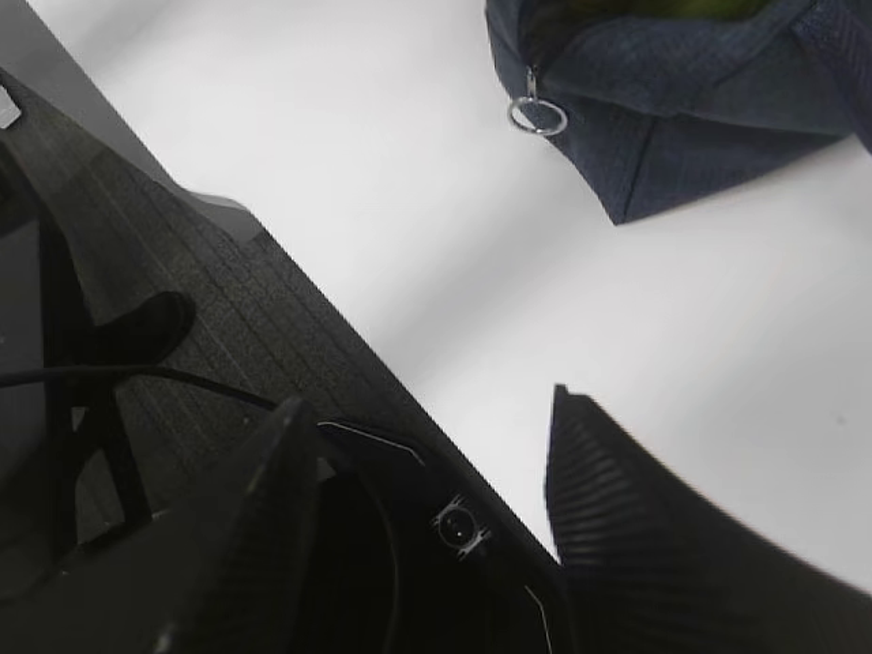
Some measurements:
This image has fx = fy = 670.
what's the in-plane offset to the bag seen at (681, 111) from the tool tip's line
Tell me briefly.
=> Correction is 4.1 inches right and 1.2 inches up.
Tool tip moves 9.1 inches along its heading. Still short of the bag seen at (681, 111) afterwards?
=> No.
